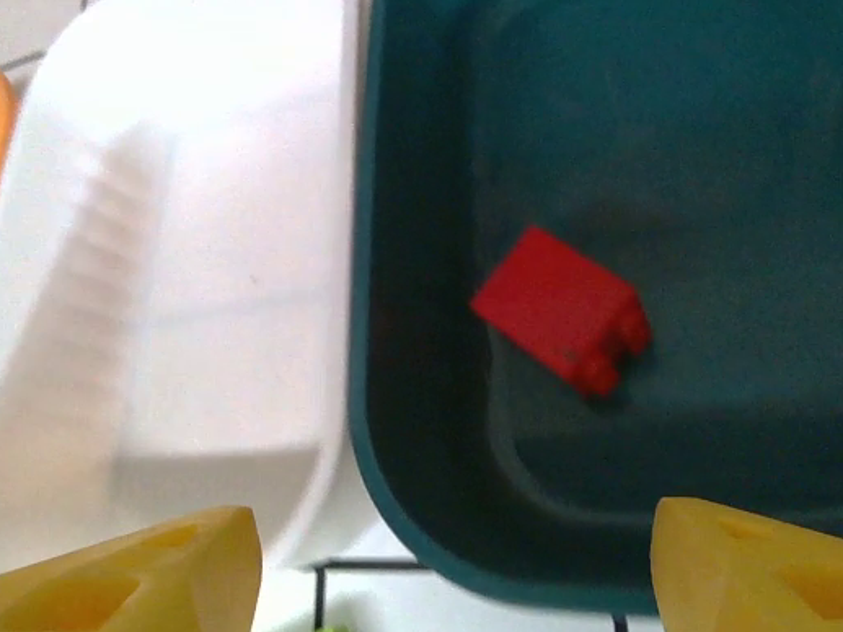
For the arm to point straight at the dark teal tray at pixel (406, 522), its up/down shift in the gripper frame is 1.5 inches down.
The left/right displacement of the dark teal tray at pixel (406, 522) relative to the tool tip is 0.4 inches left.
